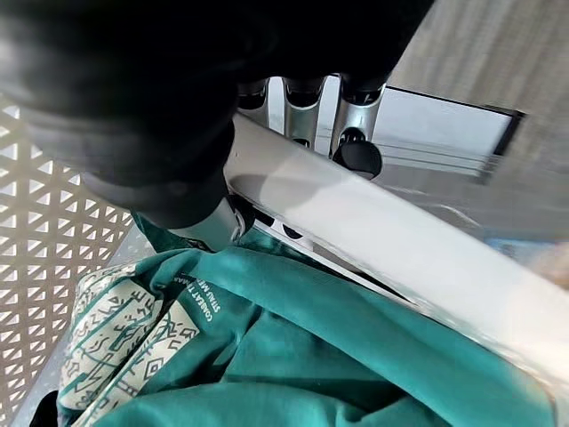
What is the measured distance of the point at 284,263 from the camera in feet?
0.480

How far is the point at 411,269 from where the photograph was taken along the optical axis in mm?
109

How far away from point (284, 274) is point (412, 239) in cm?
6.1

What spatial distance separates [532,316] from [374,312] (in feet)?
0.189

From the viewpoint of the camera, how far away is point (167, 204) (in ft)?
0.239

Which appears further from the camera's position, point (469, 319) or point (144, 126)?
point (469, 319)

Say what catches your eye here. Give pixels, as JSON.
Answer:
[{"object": "rim bar", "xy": [383, 257]}]

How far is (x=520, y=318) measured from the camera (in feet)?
0.356

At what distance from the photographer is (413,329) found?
128 millimetres

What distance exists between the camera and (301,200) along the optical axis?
0.359 feet

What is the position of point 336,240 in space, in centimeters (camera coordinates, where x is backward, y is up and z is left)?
(-10.9, -0.5, -2.6)

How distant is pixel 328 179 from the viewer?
10.7 cm

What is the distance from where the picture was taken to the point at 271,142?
0.109 m

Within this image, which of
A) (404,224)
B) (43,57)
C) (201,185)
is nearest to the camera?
(43,57)

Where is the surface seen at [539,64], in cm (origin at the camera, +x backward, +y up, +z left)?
(-70.8, 41.9, -69.2)

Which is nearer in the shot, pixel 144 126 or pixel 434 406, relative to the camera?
pixel 144 126

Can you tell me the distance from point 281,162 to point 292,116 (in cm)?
3.4

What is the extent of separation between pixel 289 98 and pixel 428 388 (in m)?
0.132
